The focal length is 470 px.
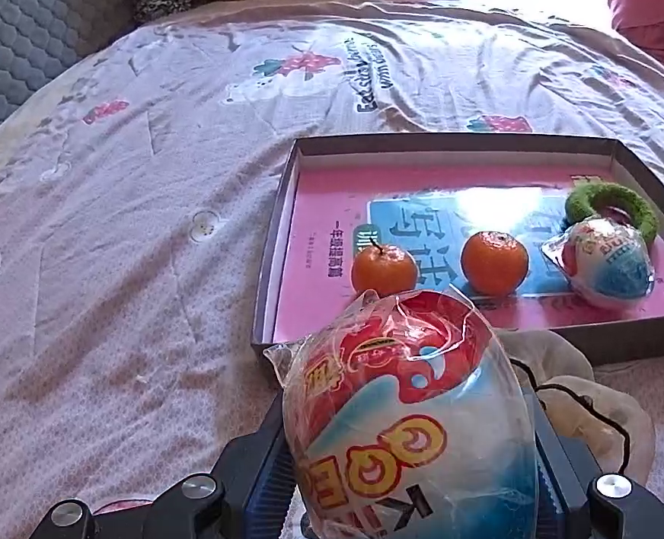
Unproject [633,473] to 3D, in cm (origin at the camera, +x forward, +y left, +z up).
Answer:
(13.3, -10.6, -7.5)

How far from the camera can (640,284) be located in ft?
0.721

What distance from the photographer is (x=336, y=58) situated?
1.968 ft

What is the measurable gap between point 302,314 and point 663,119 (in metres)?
0.520

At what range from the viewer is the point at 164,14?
107.5 centimetres

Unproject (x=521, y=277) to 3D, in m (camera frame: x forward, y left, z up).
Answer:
(0.259, -0.111, -0.005)

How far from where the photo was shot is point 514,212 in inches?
13.31

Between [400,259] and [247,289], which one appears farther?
[247,289]

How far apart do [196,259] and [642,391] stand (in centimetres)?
29.3

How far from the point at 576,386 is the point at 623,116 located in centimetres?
46.6

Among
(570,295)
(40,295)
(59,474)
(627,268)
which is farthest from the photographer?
(40,295)

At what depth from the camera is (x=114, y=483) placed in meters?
0.198

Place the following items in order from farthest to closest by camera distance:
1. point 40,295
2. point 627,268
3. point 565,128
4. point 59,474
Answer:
point 565,128
point 40,295
point 627,268
point 59,474

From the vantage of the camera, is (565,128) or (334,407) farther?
(565,128)

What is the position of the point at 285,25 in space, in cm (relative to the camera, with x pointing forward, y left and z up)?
(75.3, 9.7, 42.9)

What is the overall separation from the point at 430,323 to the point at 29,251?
1.237 feet

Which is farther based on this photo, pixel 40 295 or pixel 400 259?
pixel 40 295

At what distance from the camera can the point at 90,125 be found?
51.1 cm

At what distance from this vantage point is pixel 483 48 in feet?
2.011

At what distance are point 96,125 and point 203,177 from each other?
0.230 metres

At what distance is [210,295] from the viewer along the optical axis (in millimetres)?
295

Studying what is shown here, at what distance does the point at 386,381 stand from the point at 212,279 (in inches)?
9.65

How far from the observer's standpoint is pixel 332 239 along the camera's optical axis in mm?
329
